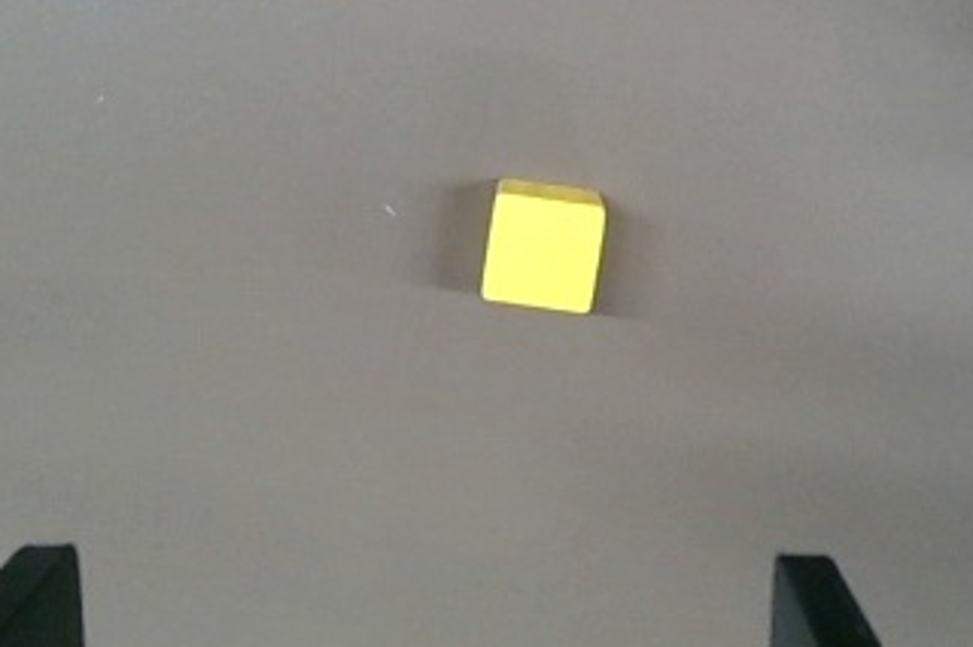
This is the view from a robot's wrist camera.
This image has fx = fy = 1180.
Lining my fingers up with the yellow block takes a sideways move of 28 mm to the right.
